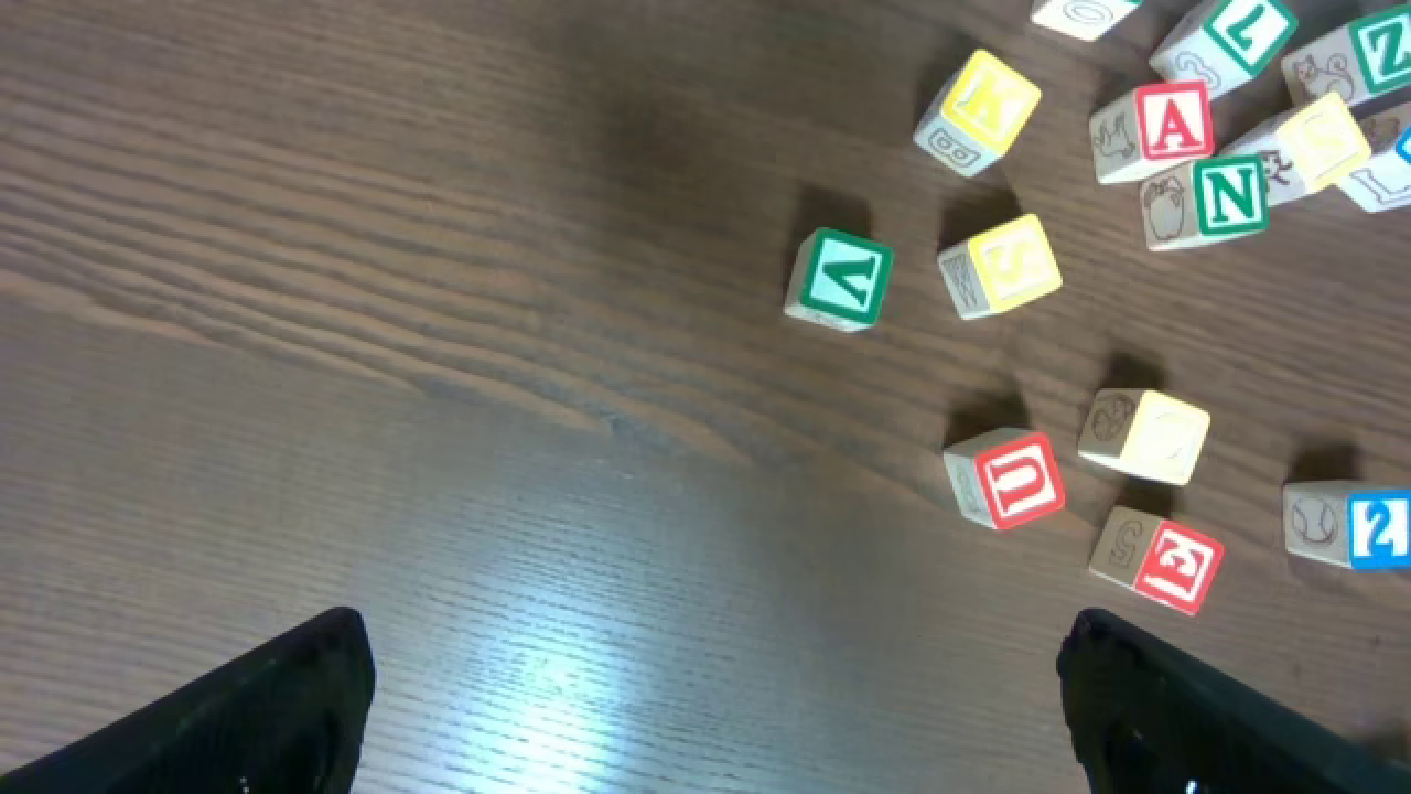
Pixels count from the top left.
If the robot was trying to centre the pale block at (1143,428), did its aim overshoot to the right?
no
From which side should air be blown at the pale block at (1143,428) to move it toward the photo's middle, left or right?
right
